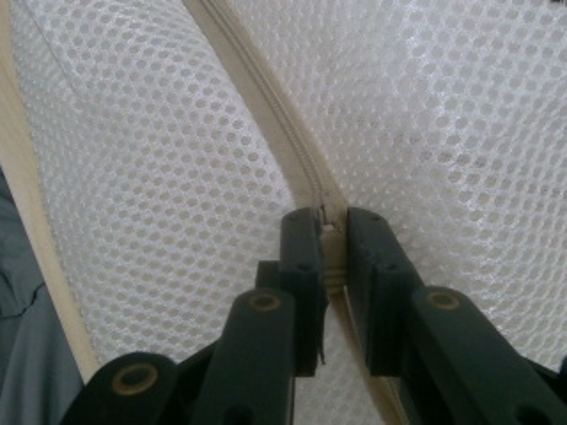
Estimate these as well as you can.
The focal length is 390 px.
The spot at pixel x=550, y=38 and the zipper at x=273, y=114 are 86 millimeters apart.
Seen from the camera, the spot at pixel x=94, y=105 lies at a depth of 97 millimeters.
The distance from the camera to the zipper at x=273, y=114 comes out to 98 millimeters.
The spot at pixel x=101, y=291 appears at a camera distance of 107 millimeters.
